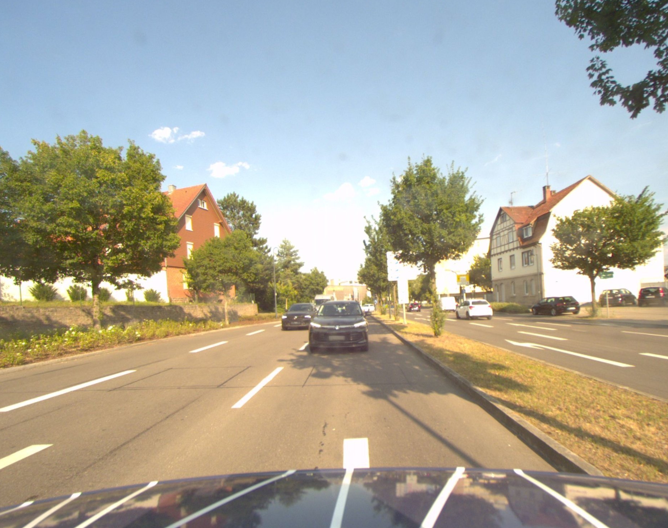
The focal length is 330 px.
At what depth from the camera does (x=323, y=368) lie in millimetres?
8123

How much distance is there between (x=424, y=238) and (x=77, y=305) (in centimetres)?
2307

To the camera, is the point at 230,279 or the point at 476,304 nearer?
the point at 476,304

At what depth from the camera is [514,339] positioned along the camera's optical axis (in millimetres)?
12207

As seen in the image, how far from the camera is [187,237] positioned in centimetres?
3416

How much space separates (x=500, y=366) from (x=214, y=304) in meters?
30.2

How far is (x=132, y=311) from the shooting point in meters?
24.1

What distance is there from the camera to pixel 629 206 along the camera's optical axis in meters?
18.0

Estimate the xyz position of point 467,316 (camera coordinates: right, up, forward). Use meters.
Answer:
(9.76, -3.82, 22.97)

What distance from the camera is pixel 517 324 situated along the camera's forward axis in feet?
61.3

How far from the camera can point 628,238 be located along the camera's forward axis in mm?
18006

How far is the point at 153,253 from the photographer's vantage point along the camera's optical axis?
15278 millimetres

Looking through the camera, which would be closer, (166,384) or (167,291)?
(166,384)

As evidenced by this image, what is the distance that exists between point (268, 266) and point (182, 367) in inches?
1257

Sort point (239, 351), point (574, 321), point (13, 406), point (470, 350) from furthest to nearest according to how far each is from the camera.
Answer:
point (574, 321) > point (239, 351) > point (470, 350) > point (13, 406)

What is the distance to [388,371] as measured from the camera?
295 inches

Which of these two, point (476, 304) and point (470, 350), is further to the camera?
point (476, 304)

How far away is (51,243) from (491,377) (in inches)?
602

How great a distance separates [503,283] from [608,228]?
2084 centimetres

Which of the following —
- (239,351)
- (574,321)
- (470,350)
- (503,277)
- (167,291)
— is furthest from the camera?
(503,277)

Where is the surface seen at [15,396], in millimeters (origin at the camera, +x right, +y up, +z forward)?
(-6403, -2695, 6652)

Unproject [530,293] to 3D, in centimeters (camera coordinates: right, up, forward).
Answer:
(2018, -300, 3236)

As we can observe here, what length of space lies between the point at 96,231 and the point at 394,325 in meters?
15.6
